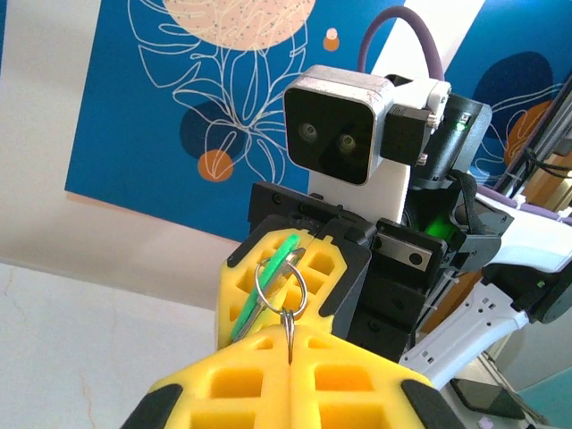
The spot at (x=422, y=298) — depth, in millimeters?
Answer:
163 mm.
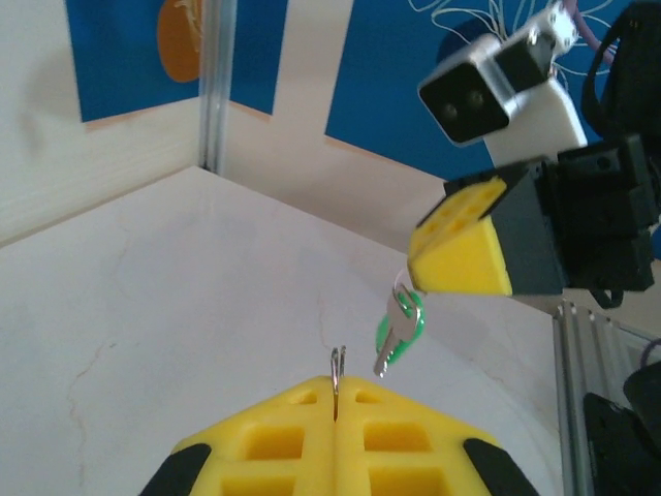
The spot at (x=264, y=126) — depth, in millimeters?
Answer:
781 mm.
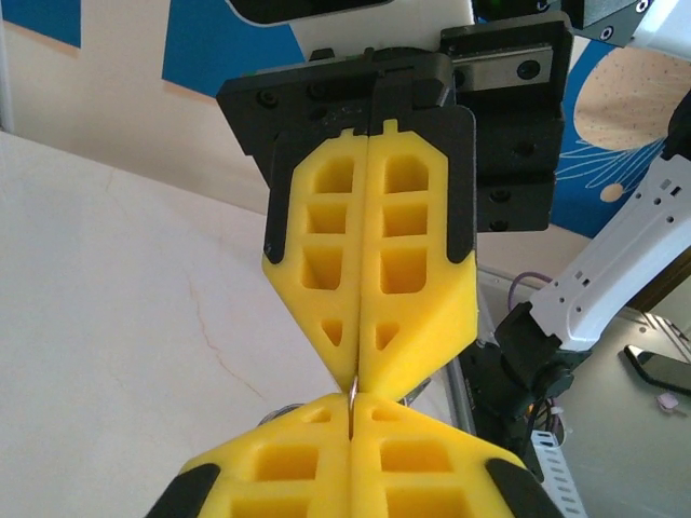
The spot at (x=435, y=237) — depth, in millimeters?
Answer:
93 mm.
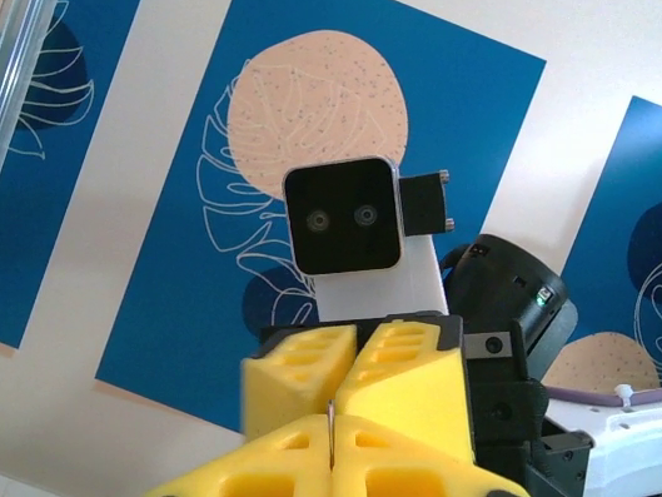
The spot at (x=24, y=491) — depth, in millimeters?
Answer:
586 mm.
